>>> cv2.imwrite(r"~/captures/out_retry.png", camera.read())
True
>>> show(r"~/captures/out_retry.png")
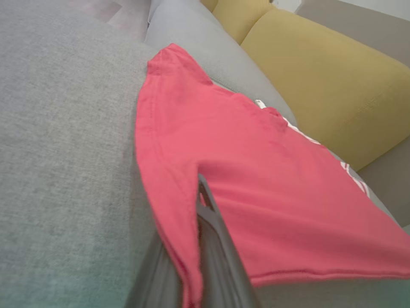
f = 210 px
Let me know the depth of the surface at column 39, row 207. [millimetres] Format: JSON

{"value_mm": 98}

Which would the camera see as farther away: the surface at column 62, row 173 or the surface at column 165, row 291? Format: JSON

{"value": "surface at column 62, row 173"}

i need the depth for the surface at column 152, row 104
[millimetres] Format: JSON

{"value_mm": 191}

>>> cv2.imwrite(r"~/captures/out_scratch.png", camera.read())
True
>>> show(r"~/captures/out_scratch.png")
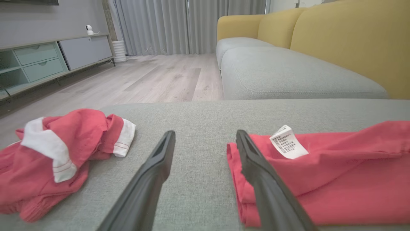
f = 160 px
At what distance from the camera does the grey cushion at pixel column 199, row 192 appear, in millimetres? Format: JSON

{"value_mm": 167}

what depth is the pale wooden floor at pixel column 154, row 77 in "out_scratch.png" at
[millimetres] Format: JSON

{"value_mm": 1933}

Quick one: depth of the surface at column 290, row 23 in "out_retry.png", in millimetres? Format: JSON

{"value_mm": 1164}

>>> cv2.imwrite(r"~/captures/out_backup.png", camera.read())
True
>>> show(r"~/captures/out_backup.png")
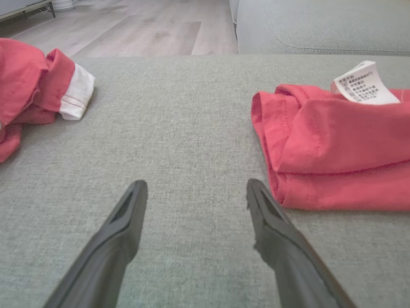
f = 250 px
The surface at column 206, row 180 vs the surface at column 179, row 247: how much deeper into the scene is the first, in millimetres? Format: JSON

{"value_mm": 32}

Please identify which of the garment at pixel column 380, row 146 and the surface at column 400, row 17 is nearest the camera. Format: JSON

{"value": "garment at pixel column 380, row 146"}

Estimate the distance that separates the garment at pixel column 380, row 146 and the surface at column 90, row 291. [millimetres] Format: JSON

{"value_mm": 154}

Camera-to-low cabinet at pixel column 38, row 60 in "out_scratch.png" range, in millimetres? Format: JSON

{"value_mm": 1397}

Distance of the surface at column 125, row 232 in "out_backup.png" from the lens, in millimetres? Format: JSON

{"value_mm": 76}

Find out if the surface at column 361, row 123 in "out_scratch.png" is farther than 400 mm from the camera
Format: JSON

{"value": false}

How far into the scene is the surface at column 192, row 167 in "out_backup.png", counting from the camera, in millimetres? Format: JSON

{"value_mm": 162}

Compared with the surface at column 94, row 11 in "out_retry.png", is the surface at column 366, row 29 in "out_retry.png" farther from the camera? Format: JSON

{"value": false}

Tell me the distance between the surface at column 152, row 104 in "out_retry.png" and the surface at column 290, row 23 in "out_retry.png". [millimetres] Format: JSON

{"value_mm": 1276}

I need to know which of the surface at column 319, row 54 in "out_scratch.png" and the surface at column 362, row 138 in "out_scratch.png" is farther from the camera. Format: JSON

{"value": "surface at column 319, row 54 in \"out_scratch.png\""}

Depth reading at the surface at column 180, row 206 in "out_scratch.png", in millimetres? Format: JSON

{"value_mm": 156}

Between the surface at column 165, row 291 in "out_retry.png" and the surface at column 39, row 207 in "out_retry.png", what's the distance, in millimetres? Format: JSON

{"value_mm": 86}

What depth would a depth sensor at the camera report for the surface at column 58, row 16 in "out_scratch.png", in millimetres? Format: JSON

{"value_mm": 1861}

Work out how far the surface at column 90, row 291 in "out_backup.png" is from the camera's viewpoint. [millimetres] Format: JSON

{"value_mm": 58}

